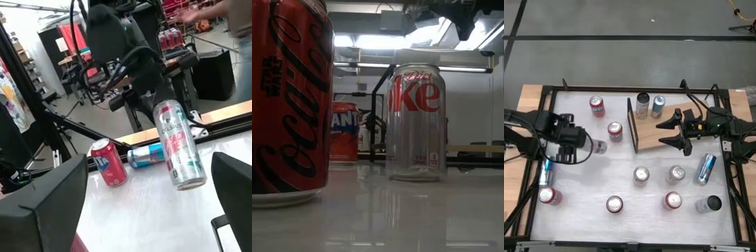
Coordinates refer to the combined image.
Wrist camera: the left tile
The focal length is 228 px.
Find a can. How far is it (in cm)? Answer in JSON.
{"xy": [177, 143], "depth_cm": 38.2}
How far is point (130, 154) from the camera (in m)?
0.643
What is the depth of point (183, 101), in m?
0.432
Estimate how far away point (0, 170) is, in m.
0.763
